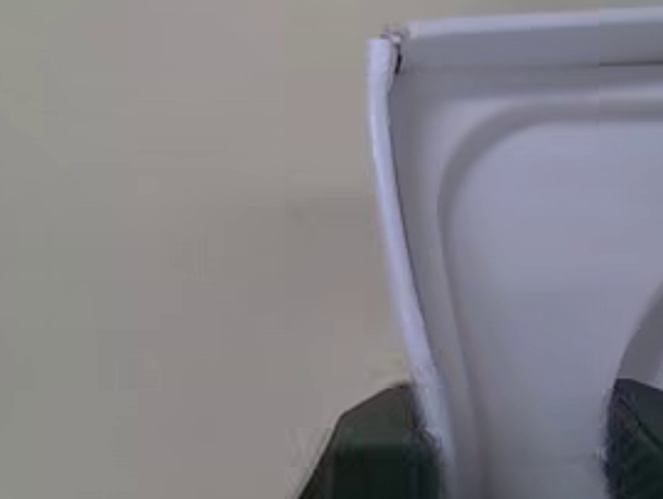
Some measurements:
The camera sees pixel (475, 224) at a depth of 0.107 m.
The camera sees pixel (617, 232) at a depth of 0.107 m.
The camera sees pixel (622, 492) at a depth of 0.080 m.
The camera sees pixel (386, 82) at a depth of 0.109 m.
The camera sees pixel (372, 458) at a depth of 0.077 m.
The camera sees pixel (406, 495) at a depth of 0.073 m.
